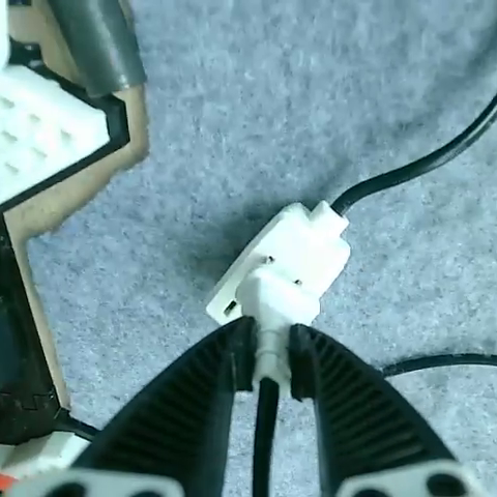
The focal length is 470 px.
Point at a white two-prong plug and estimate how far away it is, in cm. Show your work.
Pixel: (281, 274)
Edge pixels: (232, 264), (318, 304)
Apparent size = √((318 - 232)² + (304 - 264)²) = 95 px
Real size ≈ 3.1 cm
Depth = focal length · real size / apparent size = 470 · 3.1 / 95 = 15.3 cm
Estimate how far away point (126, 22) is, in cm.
13.2
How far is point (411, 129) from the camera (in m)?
0.147
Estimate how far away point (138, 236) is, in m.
0.168
